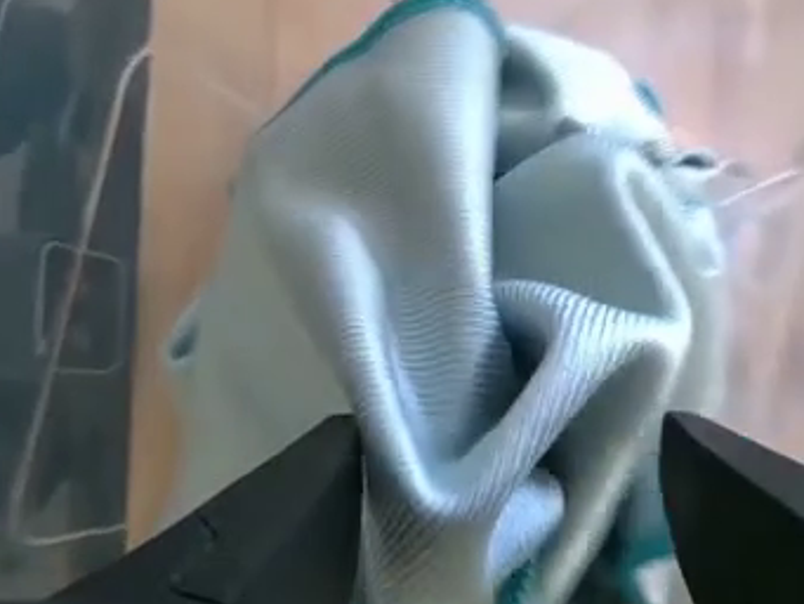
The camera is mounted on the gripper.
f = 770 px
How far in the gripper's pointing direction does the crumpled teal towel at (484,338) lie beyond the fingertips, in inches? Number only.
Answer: 0.5
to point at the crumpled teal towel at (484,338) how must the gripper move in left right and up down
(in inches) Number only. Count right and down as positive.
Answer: [-0.2, -0.5]
